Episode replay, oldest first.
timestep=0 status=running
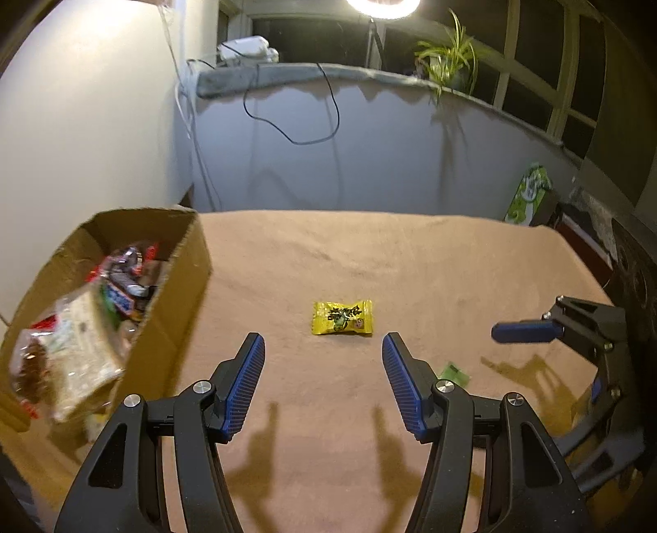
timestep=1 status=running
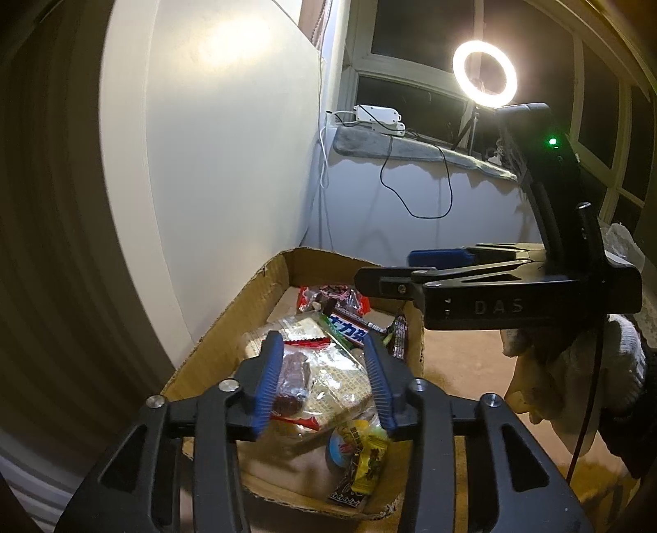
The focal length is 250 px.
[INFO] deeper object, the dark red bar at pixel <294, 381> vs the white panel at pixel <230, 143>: the white panel
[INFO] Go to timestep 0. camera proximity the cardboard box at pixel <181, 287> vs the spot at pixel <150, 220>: the cardboard box at pixel <181, 287>
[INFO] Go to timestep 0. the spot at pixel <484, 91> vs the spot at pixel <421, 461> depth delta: 947 mm
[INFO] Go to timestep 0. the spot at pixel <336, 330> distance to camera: 190 mm
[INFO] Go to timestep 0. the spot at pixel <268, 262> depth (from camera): 242 mm
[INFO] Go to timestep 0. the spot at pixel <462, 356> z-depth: 181 mm
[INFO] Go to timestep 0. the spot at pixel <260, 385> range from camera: 158 mm
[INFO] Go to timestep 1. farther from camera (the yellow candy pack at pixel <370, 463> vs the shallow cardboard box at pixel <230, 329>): the shallow cardboard box
